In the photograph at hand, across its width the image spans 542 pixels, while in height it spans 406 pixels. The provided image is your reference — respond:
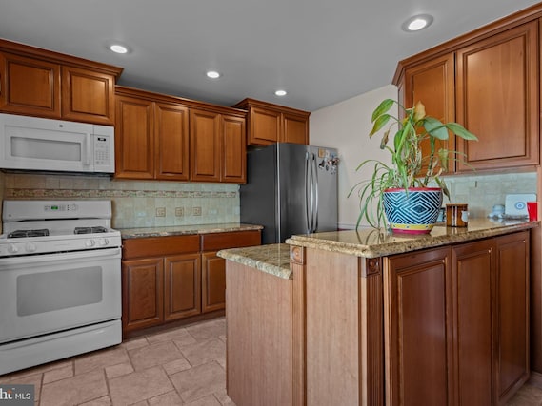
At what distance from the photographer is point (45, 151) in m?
2.47

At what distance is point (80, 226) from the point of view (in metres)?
2.85

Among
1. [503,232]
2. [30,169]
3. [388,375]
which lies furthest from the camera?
[30,169]

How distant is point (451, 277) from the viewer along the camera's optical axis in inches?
49.2

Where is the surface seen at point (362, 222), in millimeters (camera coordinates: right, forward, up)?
(1037, 3511, -216)

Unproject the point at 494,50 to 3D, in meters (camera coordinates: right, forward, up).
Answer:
(1.51, 2.09, 1.03)

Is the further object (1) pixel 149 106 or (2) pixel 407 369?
(1) pixel 149 106

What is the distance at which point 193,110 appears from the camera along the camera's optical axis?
331cm

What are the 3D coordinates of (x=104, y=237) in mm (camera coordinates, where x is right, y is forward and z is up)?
(-1318, 2470, -272)

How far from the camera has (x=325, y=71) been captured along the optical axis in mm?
2842

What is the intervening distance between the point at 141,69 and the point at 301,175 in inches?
74.0

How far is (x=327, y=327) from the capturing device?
1.11 metres

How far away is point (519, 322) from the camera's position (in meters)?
1.80

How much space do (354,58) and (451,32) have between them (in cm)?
70

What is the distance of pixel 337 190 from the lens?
381 cm

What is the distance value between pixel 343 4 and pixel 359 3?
10 centimetres

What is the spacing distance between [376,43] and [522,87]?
995 millimetres

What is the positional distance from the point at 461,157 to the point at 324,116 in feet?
6.49

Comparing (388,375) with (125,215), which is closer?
(388,375)

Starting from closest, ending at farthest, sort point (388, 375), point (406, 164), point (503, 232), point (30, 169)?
point (388, 375)
point (406, 164)
point (503, 232)
point (30, 169)

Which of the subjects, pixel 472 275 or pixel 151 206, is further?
pixel 151 206

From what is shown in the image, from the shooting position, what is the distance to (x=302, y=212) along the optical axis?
3503 millimetres

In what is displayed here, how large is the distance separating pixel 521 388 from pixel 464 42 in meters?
2.34
